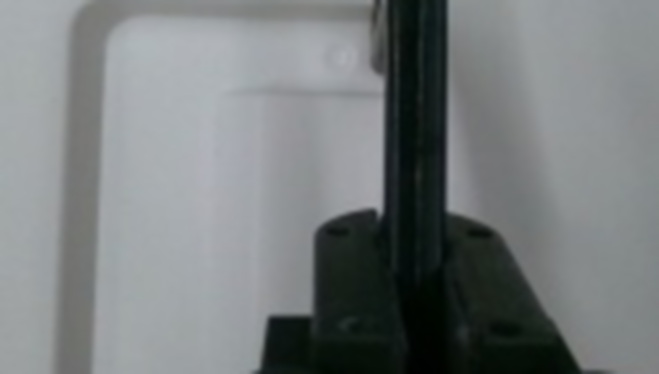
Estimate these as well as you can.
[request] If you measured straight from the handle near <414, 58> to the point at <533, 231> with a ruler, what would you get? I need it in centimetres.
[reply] Roughly 8.9 cm.
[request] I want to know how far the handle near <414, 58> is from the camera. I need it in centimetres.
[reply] Roughly 9.5 cm.
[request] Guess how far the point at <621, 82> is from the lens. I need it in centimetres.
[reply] Roughly 17.6 cm.
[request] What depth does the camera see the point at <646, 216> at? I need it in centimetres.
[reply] Roughly 17.2 cm.
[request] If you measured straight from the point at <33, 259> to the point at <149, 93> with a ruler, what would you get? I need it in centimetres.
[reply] Roughly 4.8 cm.
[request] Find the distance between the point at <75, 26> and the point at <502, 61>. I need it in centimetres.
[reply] Roughly 10.1 cm.
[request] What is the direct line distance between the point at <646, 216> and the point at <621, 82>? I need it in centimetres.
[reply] Roughly 3.1 cm.
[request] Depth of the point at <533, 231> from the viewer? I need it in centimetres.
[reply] Roughly 17.3 cm.
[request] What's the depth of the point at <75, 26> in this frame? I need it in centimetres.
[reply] Roughly 18.4 cm.
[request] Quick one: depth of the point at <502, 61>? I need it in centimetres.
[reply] Roughly 17.7 cm.
